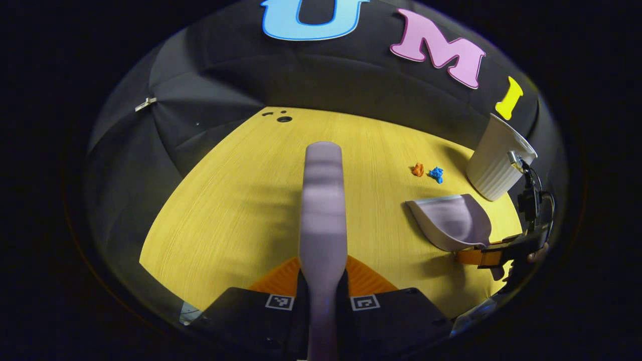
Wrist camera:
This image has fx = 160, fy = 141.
### Camera distance of the desktop near [235, 200]? A rough figure will do. (Use unknown if it's out of view.)
27 cm.

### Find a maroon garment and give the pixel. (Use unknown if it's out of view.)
unknown

